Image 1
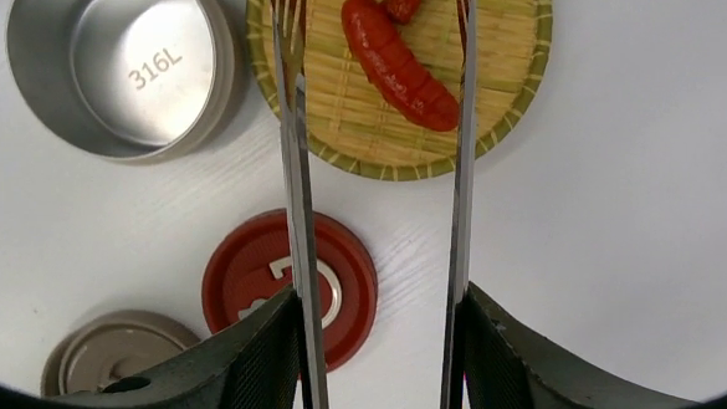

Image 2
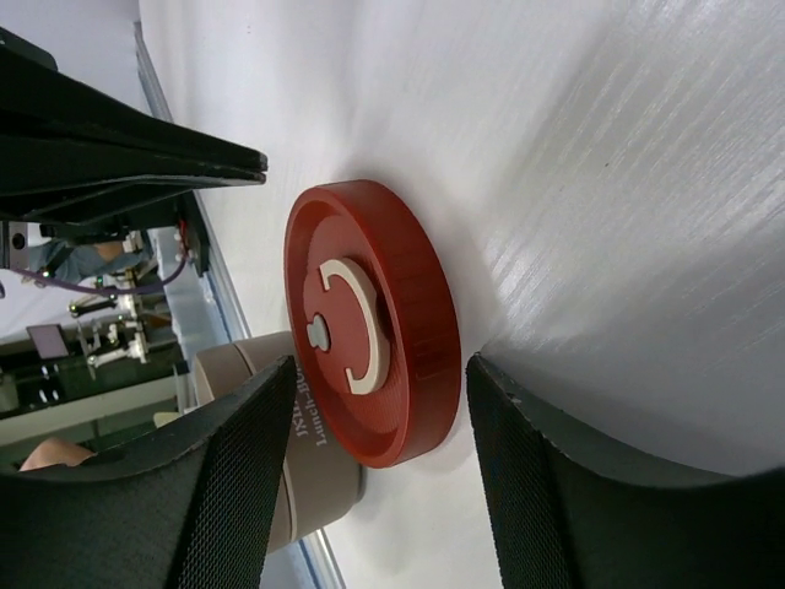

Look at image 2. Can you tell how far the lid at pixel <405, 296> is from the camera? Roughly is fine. ~146 millimetres
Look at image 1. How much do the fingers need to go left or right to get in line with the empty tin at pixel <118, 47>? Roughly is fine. Left by 165 millimetres
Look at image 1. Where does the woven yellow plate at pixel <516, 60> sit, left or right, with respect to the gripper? Right
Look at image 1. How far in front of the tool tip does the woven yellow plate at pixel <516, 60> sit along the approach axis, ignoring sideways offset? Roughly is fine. ~185 millimetres
